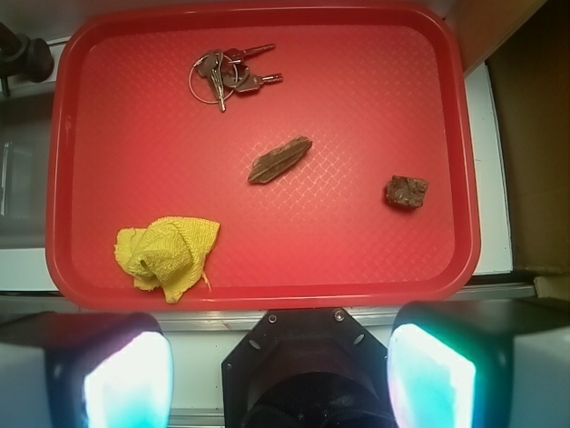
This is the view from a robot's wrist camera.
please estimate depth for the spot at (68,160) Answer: 27.8 cm
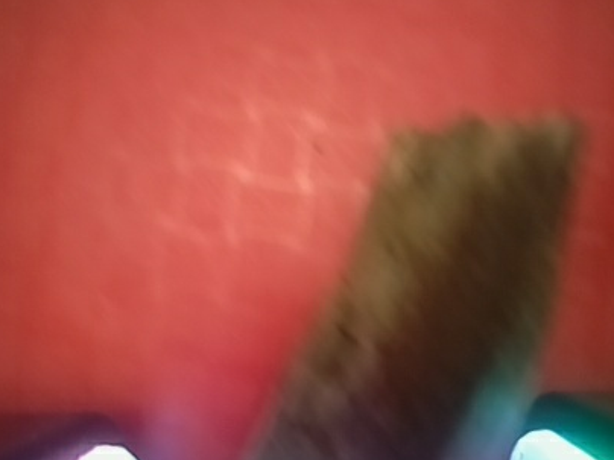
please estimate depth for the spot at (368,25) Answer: 9.9 cm
